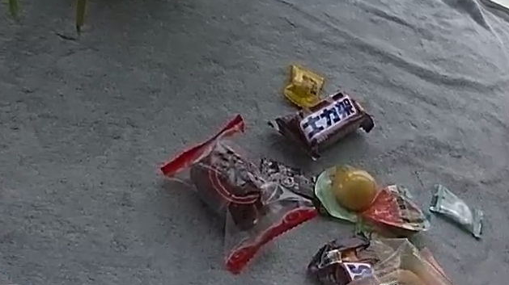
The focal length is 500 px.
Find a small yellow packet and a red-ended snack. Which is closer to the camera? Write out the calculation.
Small yellow packet: at (305, 83), depth ≈ 36.1 cm
Red-ended snack: at (256, 207), depth ≈ 26.1 cm
Compare the depths: 26.1 < 36.1
Answer: red-ended snack
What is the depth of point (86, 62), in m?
0.332
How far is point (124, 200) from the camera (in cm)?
27.1
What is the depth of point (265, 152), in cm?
32.0
